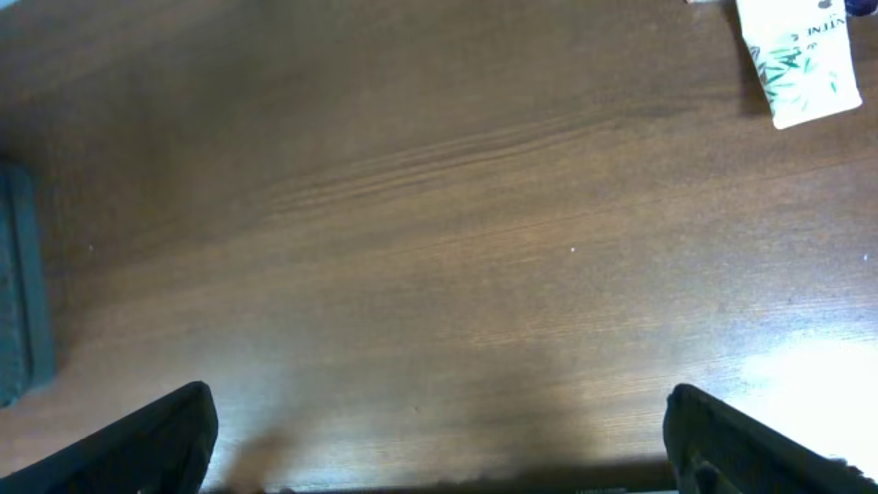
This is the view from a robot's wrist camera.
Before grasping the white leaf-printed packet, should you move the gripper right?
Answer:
Yes
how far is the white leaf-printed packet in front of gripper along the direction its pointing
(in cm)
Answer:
31.5 centimeters
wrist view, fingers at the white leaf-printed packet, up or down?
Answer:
Up
